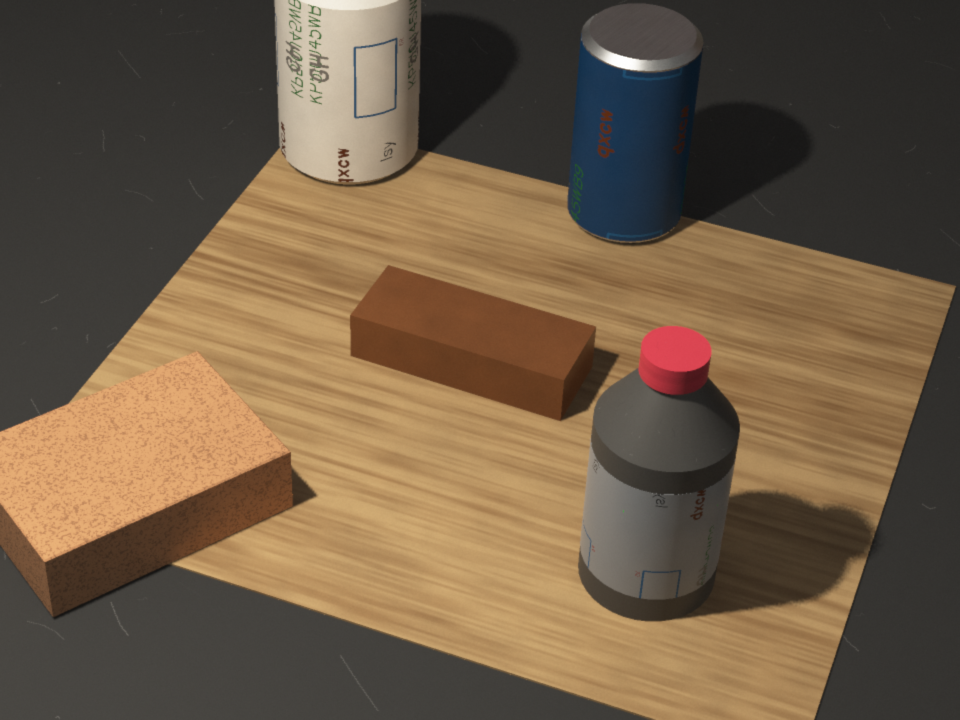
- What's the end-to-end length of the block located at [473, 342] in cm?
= 12.4
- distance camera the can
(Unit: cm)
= 106.2
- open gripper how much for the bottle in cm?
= 6.3
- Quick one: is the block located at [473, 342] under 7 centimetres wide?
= yes
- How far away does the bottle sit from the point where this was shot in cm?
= 84.8
